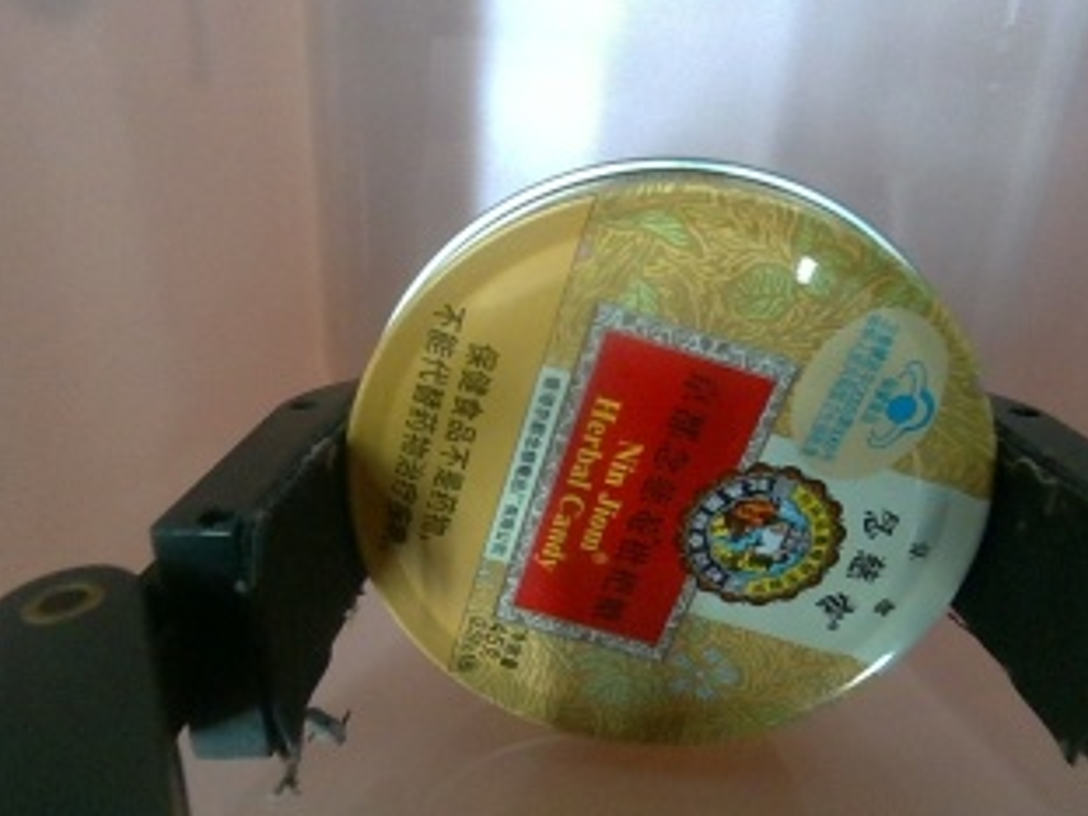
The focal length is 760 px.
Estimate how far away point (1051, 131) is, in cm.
13.8
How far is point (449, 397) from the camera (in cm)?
7.8
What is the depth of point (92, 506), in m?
0.204
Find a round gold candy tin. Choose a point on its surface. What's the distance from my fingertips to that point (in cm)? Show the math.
Where the fingertips would meet: at (632, 453), depth: about 11.2 cm
Round gold candy tin: at (673, 446), depth: about 7.9 cm
Ahead = object depth - fingertip depth = 7.9 - 11.2 = -3.3 cm
Right of the fingertips: about 0.2 cm
Down from the fingertips: about -0.3 cm
Straight-line distance = sqrt(ahead^2 + right^2 + down^2) = sqrt((-3.3)^2 + 0.2^2 + (-0.3)^2) = 3.3 cm
